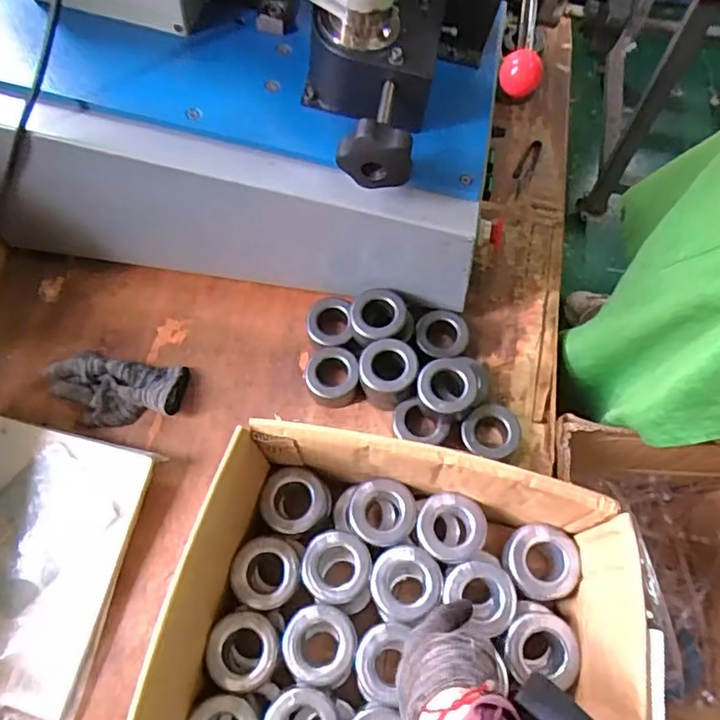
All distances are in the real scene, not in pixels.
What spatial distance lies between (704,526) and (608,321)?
17.15 inches

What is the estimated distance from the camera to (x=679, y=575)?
2.637ft

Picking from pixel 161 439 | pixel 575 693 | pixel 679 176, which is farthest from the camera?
pixel 679 176

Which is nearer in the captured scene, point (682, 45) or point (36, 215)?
point (36, 215)

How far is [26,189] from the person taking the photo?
0.599 m

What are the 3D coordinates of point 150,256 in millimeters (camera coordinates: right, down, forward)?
(-241, -119, 670)

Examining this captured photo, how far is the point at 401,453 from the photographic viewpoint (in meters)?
0.462

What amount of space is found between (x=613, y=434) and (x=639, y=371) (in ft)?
0.274

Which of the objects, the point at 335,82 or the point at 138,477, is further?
the point at 138,477

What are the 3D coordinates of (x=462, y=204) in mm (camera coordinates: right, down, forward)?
(97, -147, 547)

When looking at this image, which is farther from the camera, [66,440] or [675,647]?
[675,647]

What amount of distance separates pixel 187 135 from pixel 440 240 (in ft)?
0.831

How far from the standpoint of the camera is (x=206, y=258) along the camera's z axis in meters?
0.655

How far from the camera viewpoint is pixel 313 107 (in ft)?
1.809

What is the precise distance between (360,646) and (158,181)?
454 mm

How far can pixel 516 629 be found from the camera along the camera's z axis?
490mm

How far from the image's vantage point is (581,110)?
163.3cm

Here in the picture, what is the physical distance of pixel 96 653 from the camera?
1.830ft

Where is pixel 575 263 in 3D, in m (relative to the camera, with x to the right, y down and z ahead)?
(0.529, -0.236, 1.423)

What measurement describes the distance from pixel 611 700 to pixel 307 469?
303 millimetres

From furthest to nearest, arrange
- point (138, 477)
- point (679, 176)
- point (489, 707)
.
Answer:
1. point (679, 176)
2. point (138, 477)
3. point (489, 707)

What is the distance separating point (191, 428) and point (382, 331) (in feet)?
0.792

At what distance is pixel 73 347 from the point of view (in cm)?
69.1
